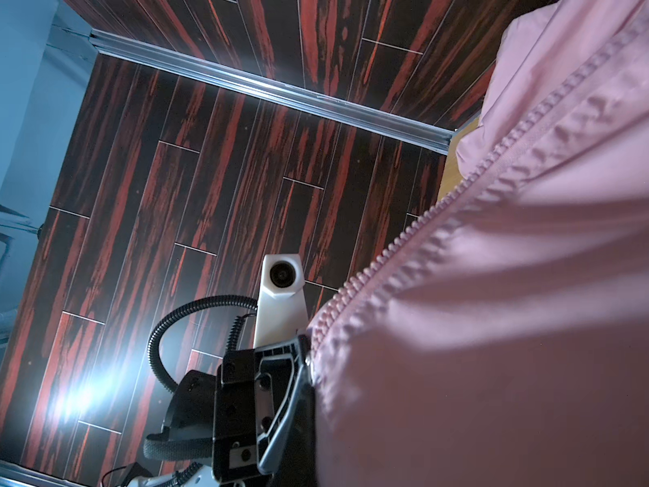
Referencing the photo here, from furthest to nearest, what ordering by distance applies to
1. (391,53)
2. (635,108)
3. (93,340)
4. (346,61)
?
(93,340) → (346,61) → (391,53) → (635,108)

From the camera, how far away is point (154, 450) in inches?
8.22

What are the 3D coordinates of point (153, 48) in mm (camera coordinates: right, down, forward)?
(-432, -460, 664)

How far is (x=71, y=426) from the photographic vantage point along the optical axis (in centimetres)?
65.0

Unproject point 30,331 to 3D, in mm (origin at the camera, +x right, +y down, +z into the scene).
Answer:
(-736, 206, 653)

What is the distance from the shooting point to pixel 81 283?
26.10 inches

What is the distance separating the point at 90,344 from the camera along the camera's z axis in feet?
2.162

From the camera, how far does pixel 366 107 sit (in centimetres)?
68.5

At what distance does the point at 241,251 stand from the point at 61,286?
460mm

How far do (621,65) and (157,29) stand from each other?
0.799 metres

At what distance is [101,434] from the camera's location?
0.653 m

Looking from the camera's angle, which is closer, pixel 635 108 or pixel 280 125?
pixel 635 108

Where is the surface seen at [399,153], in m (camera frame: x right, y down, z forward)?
(0.197, -0.224, 0.728)

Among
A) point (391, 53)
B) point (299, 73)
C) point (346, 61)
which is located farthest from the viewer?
point (299, 73)

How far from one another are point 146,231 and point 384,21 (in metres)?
0.674

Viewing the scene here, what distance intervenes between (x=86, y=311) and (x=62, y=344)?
94mm

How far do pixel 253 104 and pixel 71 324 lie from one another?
698 mm

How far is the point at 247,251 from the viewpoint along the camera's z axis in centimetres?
69.1

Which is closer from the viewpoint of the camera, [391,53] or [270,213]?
[391,53]

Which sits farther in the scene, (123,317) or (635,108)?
(123,317)

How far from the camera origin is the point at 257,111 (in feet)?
2.324

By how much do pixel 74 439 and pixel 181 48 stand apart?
36.73 inches

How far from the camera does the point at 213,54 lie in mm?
633
